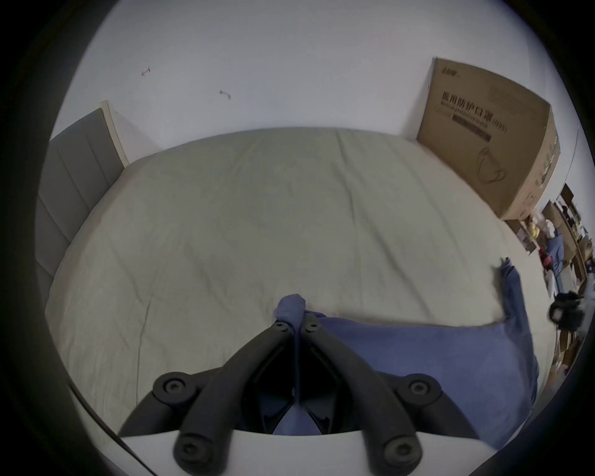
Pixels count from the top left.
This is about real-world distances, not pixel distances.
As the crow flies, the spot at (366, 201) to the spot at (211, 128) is 26.9 in.
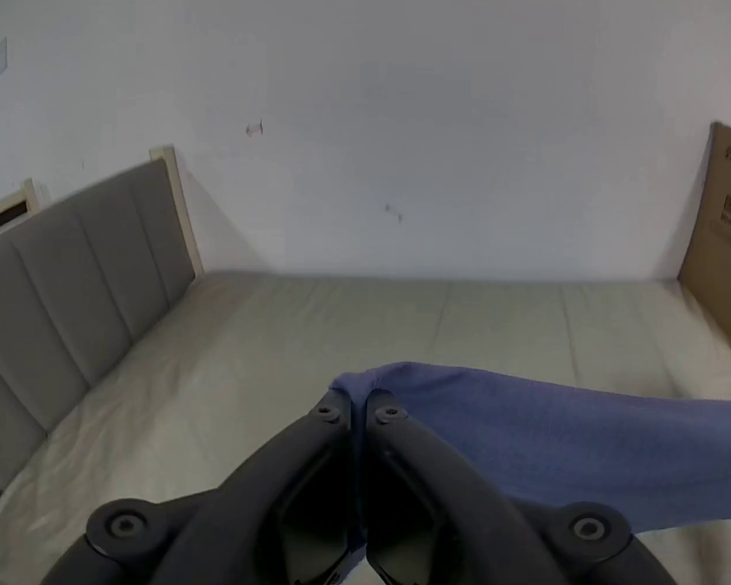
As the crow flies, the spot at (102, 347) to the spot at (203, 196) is 18.8 in.
